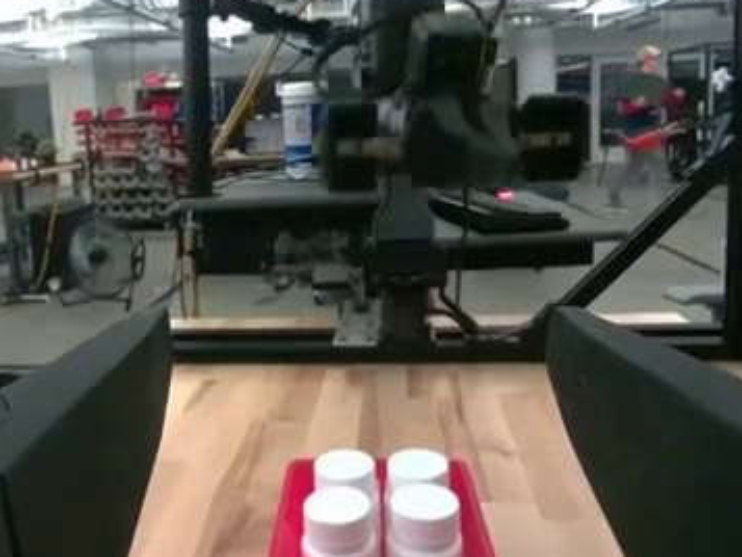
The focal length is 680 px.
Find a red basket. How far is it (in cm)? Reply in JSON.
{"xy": [287, 526], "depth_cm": 39.4}
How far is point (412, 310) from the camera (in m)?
0.77
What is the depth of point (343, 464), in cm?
40.8
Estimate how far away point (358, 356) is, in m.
0.78
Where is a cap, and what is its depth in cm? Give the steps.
Pixel: (422, 504)
Opposite edges: (389, 517), (458, 517)
Size in the image = 458 - 389 = 69 px
Physical size ≈ 3.6 cm
Depth = focal length × physical size / size in the image = 680 × 3.6 / 69 = 35.5 cm
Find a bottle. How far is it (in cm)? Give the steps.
Pixel: (339, 545)
Opposite edges: (304, 536), (375, 536)
Size in the image = 375 - 304 = 71 px
Physical size ≈ 3.8 cm
Depth = focal length × physical size / size in the image = 680 × 3.8 / 71 = 36.4 cm
